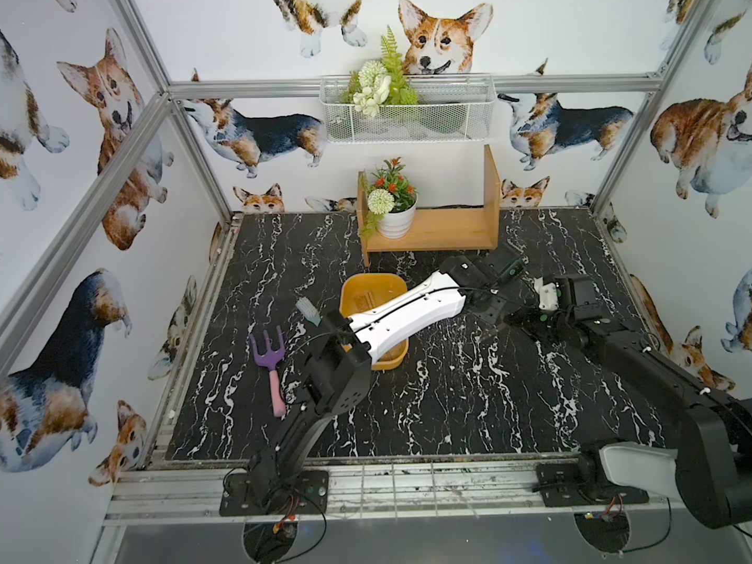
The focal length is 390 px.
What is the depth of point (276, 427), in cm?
83.7
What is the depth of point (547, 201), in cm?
126.6
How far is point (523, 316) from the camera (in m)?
0.782
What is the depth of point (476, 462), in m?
0.794
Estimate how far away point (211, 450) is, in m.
0.808
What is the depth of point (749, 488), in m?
0.421
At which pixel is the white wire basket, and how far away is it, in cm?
(449, 108), 86.2 cm
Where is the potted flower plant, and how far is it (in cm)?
(391, 197), 96.0 cm
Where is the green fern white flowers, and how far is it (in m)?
(375, 84), 0.807 m
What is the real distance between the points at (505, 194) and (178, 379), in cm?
104.3
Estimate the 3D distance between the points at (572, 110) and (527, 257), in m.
0.412
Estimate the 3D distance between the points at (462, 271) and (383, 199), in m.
0.376
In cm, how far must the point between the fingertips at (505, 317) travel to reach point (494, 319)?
14.0
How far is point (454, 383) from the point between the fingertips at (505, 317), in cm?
19.0
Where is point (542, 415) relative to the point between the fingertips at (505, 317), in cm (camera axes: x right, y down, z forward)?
6.8, 20.5, -4.1
